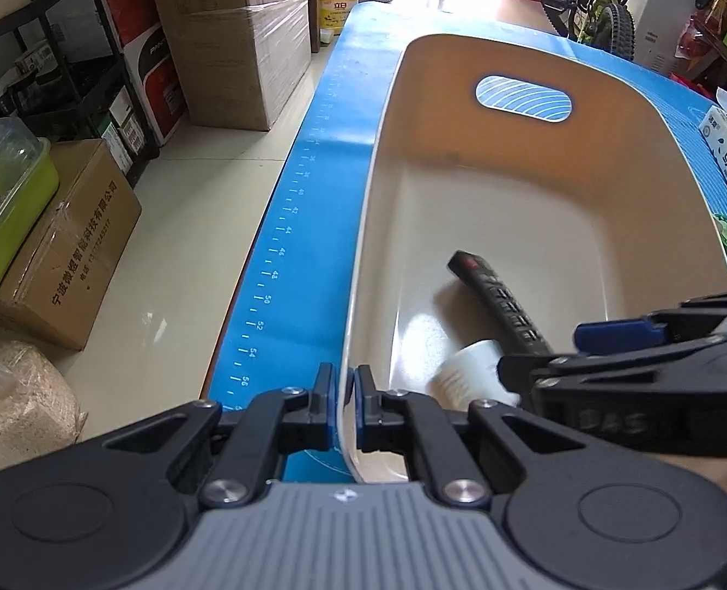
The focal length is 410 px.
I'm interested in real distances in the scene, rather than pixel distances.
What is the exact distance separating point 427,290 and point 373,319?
49mm

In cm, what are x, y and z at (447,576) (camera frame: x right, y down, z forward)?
(1.1, 3.5, 4.1)

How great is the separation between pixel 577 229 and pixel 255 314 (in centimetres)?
26.0

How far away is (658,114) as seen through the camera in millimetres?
215

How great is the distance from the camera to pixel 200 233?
2.725ft

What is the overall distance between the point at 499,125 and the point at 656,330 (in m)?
0.211

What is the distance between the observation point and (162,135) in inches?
36.66

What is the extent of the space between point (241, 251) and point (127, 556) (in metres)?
0.818

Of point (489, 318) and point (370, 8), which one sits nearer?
point (489, 318)

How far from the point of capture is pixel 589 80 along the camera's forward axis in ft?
0.797

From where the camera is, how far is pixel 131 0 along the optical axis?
0.606m

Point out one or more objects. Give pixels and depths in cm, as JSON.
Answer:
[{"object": "small white bottle", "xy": [466, 373], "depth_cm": 21.0}, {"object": "black remote", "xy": [499, 302], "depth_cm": 24.3}, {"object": "beige plastic basket", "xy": [510, 149], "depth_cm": 31.1}, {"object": "blue mat", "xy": [303, 258], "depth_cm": 28.4}]

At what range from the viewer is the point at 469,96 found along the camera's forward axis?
0.915 feet

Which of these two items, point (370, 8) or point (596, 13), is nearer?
point (370, 8)

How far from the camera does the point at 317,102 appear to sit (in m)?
0.369

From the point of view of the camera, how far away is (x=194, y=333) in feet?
2.380

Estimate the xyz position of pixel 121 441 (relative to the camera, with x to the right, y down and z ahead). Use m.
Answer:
(-0.046, 0.029, 0.065)
